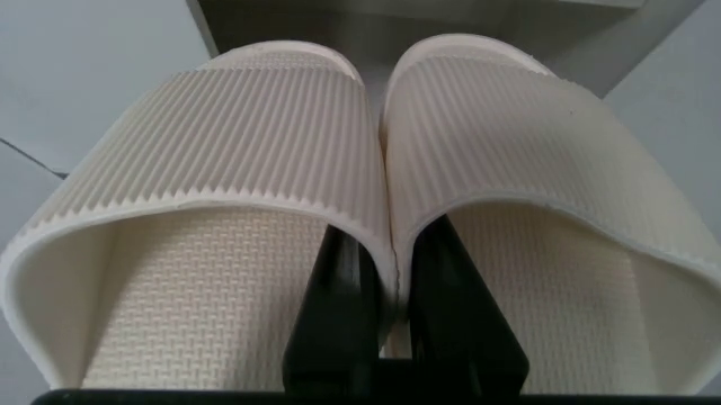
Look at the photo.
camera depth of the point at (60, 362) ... 3.9 inches
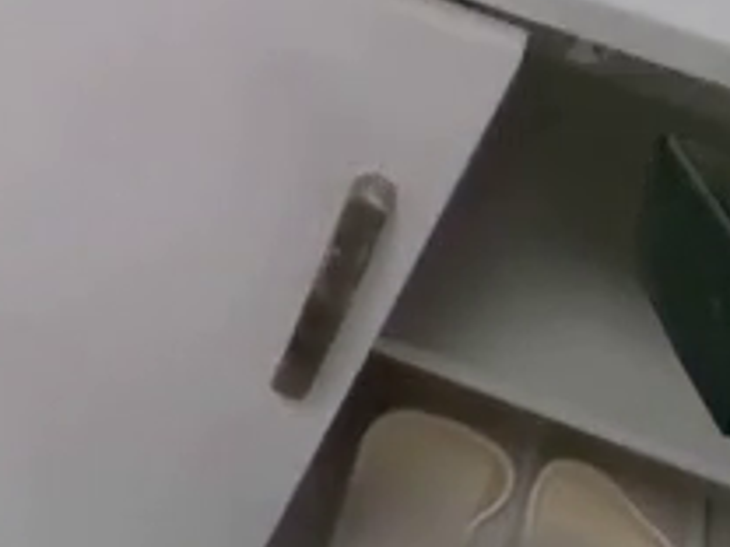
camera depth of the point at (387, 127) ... 12.4 inches
